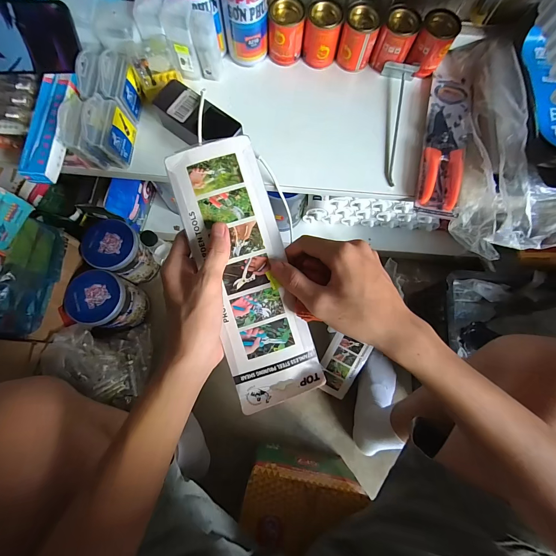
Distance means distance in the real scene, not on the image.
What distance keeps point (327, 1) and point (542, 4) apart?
287 mm

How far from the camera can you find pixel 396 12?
0.43m

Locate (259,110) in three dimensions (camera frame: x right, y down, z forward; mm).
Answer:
(-34, -311, 532)

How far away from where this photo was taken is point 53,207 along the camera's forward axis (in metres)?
0.69

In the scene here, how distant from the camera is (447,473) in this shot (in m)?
0.32

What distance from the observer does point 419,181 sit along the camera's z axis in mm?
446

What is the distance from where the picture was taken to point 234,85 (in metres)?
0.50

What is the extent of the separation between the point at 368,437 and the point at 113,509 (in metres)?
0.52

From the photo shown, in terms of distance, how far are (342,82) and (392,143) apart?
15.5 centimetres

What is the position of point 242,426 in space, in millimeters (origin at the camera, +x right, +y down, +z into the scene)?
(-81, 342, 662)

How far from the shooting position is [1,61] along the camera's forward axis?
1.259 ft

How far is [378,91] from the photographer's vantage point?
49.4 cm

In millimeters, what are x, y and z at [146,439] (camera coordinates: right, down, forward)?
(-110, 135, 241)

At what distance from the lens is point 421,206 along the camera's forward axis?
439 mm

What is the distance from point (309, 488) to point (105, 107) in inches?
26.01

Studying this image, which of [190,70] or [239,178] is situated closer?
[239,178]

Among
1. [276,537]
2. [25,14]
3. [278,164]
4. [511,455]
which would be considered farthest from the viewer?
[278,164]

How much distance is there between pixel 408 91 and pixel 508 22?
0.571ft

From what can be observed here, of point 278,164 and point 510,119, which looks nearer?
point 510,119

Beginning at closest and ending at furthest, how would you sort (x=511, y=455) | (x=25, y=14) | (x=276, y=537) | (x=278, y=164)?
1. (x=511, y=455)
2. (x=25, y=14)
3. (x=276, y=537)
4. (x=278, y=164)

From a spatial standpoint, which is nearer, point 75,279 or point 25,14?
point 25,14

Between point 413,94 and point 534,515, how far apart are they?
56.0 centimetres

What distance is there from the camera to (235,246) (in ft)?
0.94
